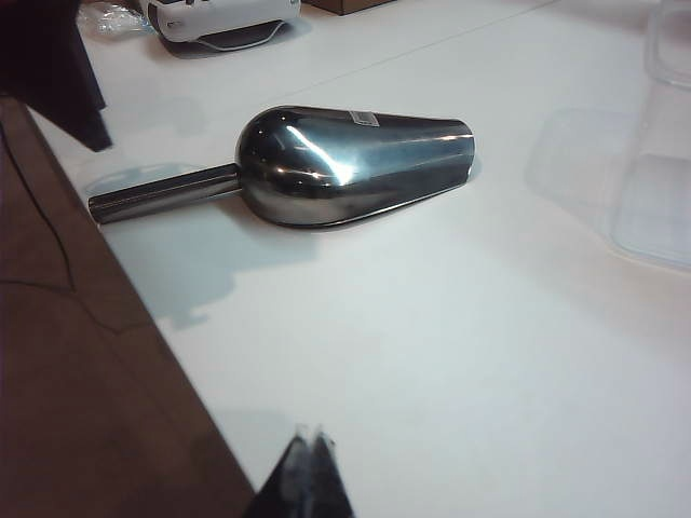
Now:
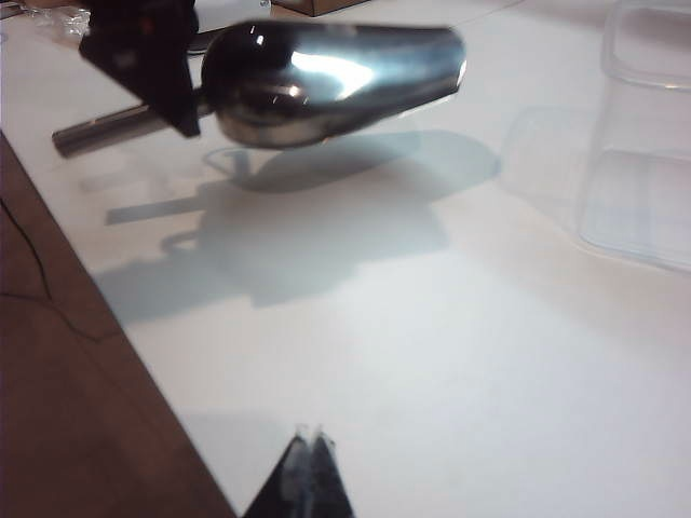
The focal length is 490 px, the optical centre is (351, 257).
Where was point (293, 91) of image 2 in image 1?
moved
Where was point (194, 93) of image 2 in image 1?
moved
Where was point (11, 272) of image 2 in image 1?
[36, 262]
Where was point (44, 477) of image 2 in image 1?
[61, 466]
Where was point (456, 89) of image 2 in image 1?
moved
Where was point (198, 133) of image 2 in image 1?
moved
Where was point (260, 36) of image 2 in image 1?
moved
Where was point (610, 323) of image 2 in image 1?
[646, 333]
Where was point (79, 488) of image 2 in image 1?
[94, 478]
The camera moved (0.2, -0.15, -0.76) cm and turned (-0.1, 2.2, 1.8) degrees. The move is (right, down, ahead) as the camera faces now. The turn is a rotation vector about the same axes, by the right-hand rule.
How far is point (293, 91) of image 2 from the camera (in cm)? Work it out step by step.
Same point in image 1: it moved, so can't triangulate
Depth ≈ 27.1 cm
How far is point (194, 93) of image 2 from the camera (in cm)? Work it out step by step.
Same point in image 1: it moved, so can't triangulate
Depth ≈ 29.3 cm
